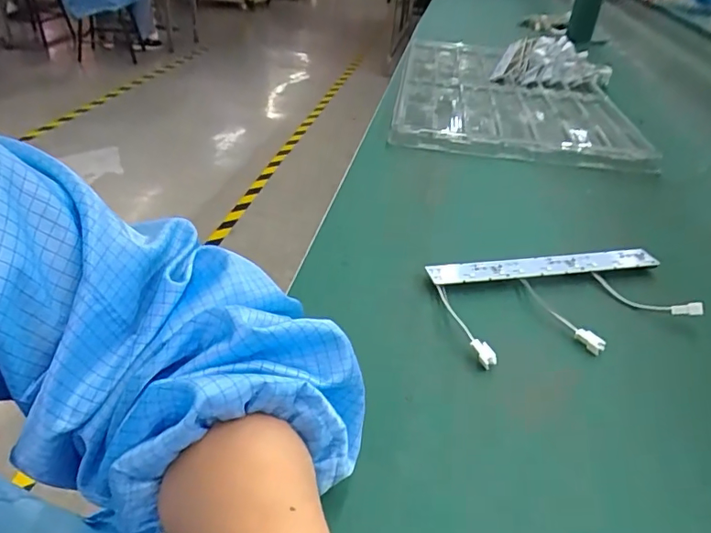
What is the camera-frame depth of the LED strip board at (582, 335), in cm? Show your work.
Edge pixels: (432, 282), (659, 263)
Physical size across the line of sight ≈ 17.2 cm
Size in pixels = √((659 − 432)² + (282 − 263)²) = 228 px
Focal length ≈ 520 px
Distance from the camera = focal length × physical size / size in pixels = 520 × 17.2 / 228 = 39.2 cm
